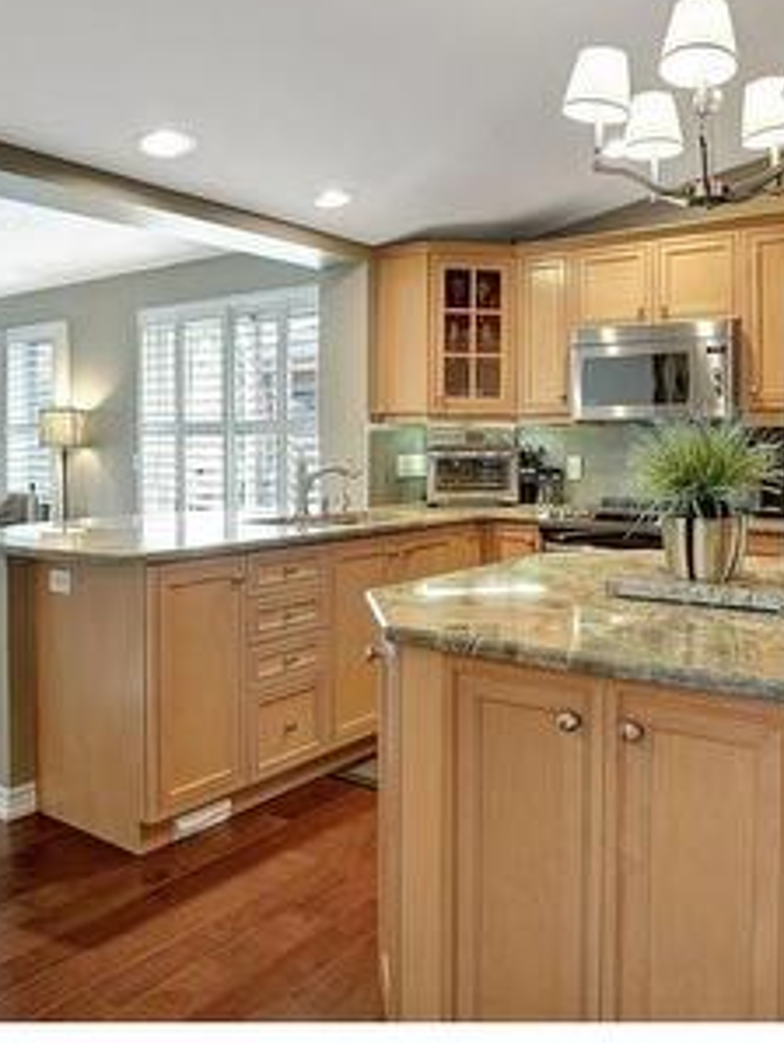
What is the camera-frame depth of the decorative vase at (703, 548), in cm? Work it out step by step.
Edge pixels: (662, 548), (745, 548)
Actual span parallel to the image plane ≈ 17.9 cm
Apparent span = 745 - 662 = 83 px
Focal length ≈ 900 px
Depth = focal length · actual span / apparent span = 900 · 17.9 / 83 = 194.1 cm
